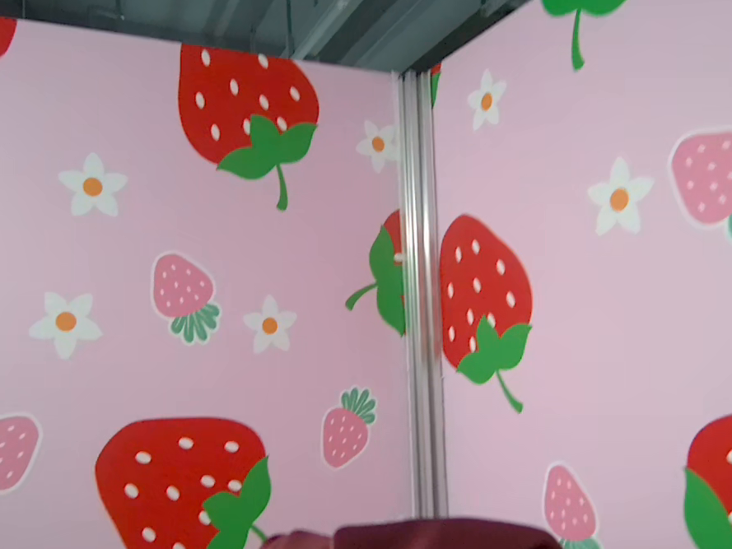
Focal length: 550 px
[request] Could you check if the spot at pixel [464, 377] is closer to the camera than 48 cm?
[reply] no
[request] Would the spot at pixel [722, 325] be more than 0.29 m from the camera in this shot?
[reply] yes
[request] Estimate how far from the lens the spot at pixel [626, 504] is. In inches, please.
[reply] 19.0 in
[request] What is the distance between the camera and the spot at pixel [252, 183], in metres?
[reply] 0.650 m
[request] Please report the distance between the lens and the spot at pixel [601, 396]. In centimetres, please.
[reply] 50.4 cm
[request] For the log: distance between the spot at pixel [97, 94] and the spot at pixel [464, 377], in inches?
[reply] 20.1 in
